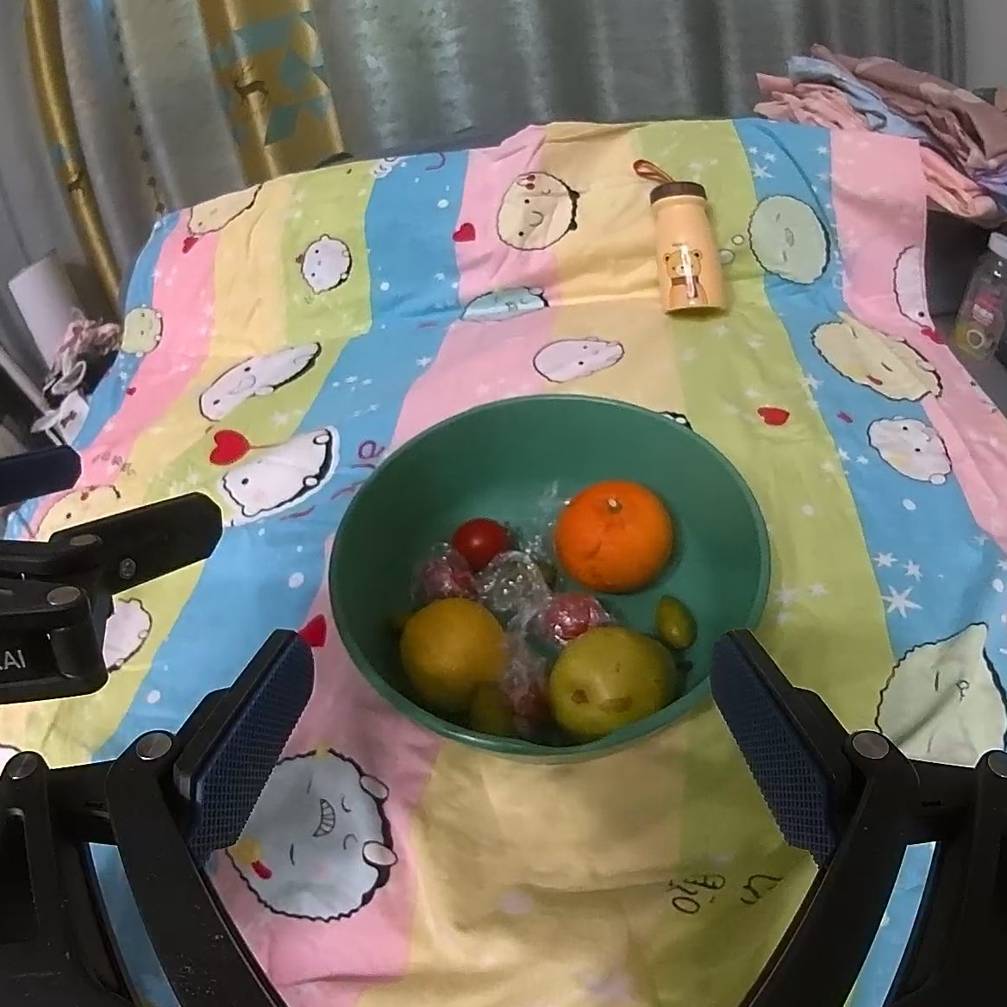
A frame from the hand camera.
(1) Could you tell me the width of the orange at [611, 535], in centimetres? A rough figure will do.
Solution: 7
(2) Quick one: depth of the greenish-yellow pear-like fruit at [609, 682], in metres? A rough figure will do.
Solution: 0.21
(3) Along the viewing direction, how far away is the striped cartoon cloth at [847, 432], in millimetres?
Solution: 376
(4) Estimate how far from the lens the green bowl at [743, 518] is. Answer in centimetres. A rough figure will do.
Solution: 24
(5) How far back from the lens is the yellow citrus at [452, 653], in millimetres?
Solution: 236
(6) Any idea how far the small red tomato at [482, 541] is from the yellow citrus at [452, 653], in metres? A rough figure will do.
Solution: 0.09
